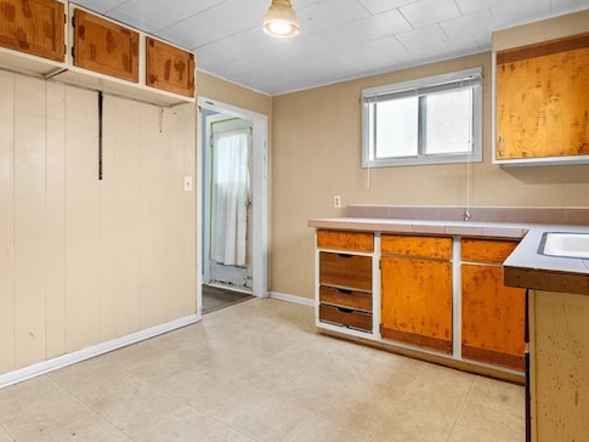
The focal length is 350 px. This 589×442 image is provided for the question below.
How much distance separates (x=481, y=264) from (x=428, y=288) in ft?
1.28

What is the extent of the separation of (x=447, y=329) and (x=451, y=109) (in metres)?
1.81

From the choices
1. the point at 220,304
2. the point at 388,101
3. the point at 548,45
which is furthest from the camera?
the point at 220,304

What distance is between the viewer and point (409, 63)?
2.97 m

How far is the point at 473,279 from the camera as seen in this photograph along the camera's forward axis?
2120 millimetres

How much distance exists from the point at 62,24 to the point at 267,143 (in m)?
2.16

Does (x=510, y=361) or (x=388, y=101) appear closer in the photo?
(x=510, y=361)

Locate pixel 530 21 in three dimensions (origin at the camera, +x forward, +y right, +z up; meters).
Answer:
(2.17, 1.56, 1.32)

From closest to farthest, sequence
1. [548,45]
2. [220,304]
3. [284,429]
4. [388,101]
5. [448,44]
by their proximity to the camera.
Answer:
[284,429] → [548,45] → [448,44] → [388,101] → [220,304]

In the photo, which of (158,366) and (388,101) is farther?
(388,101)

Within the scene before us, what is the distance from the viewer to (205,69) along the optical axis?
3342mm

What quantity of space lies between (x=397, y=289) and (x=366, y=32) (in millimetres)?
1847

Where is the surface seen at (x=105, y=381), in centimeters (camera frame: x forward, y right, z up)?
(227, -114, -98)

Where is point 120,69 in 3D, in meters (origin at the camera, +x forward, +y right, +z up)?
(2.48, -1.15, 1.02)

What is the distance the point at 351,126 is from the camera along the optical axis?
11.3ft

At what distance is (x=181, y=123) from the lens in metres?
3.20

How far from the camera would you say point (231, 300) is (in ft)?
13.2

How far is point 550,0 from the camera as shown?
6.39 ft

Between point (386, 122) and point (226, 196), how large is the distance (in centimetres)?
233

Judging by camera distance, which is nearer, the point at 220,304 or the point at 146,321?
the point at 146,321

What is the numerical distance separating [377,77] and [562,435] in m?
3.08

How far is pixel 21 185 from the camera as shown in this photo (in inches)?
91.8

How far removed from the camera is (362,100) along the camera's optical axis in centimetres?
334
